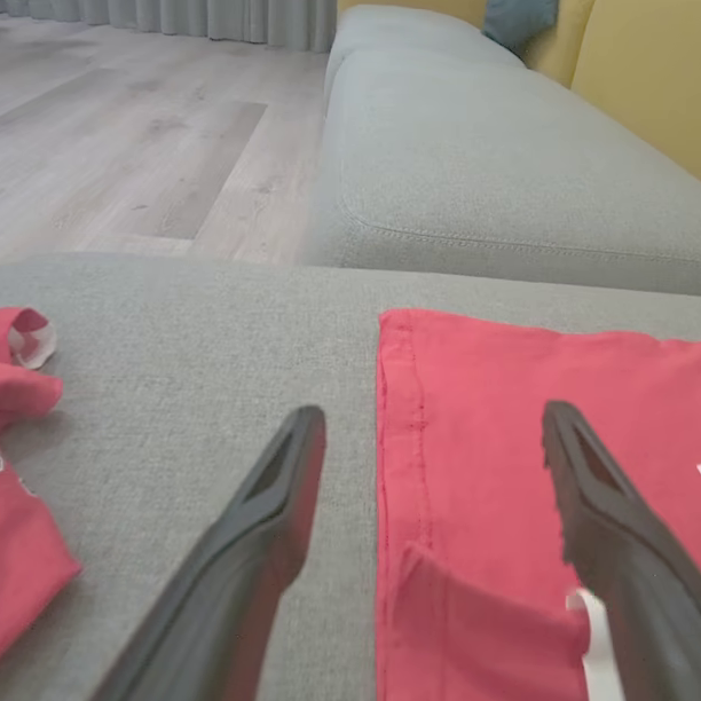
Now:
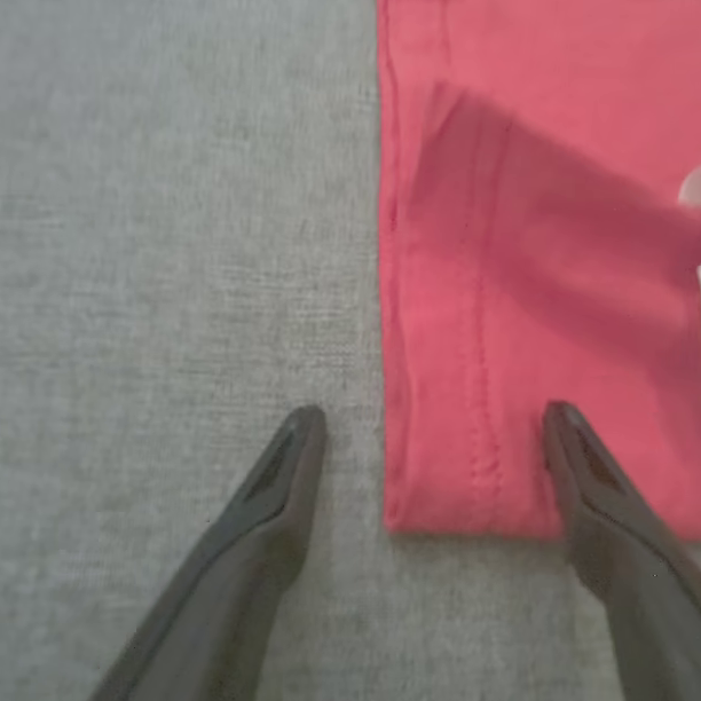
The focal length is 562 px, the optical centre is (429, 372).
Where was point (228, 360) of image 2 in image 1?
out of view
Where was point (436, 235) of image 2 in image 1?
[413, 628]
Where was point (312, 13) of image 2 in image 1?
[334, 446]
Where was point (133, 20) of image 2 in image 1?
[219, 467]
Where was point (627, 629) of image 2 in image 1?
on the gripper
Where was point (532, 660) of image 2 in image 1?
out of view
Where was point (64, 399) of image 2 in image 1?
out of view
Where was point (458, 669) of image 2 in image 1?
out of view
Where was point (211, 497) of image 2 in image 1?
out of view
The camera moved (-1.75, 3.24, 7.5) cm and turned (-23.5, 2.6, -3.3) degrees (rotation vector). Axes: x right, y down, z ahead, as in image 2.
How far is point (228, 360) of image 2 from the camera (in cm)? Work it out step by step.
Match in image 1: out of view, so can't triangulate
Estimated depth ~ 10.3 cm
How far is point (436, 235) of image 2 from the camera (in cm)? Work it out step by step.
Match in image 1: (413, 628)
Lens distortion: small
Corrected for the turn = (413, 628) rotated by (23.5, -2.6, 3.3) degrees = (383, 380)
Disparity in y = 380 - 235 = 145 px
Pixels from centre = 380 - 372 = 8 px
Depth = (focal length * move down - pixels from centre * move ahead) / disparity = (562 * 3.24 - 8 * 7.5) / 145 = (1820.88 - 60) / 145 = 1760.88 / 145 = 12.1 cm
